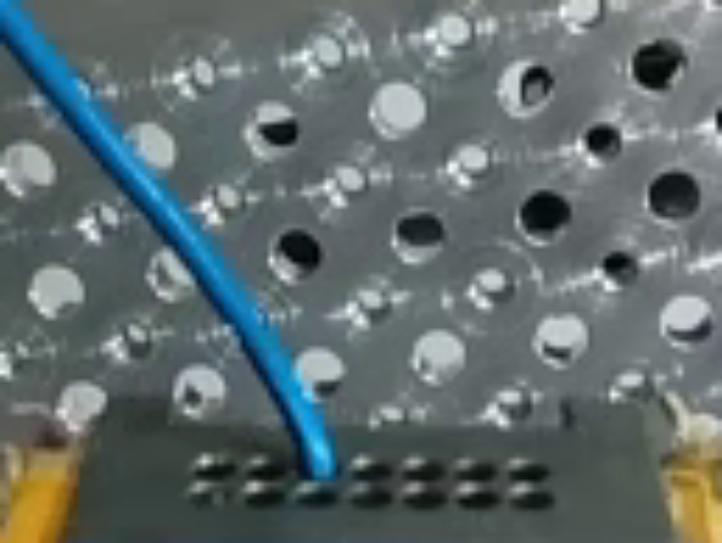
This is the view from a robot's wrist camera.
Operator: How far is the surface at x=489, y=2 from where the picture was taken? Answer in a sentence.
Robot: From the viewpoint of this photo, the surface at x=489, y=2 is 10.8 inches away.
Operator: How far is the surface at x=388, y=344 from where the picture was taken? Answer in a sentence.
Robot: From the viewpoint of this photo, the surface at x=388, y=344 is 11.2 inches away.
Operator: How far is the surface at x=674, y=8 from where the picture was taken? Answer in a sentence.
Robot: From the viewpoint of this photo, the surface at x=674, y=8 is 10.9 inches away.
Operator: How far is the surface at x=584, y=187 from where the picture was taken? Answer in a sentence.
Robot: From the viewpoint of this photo, the surface at x=584, y=187 is 11.0 inches away.
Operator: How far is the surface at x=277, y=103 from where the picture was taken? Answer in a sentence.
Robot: From the viewpoint of this photo, the surface at x=277, y=103 is 10.8 inches away.
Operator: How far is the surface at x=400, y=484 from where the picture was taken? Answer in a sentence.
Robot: From the viewpoint of this photo, the surface at x=400, y=484 is 4.8 inches away.
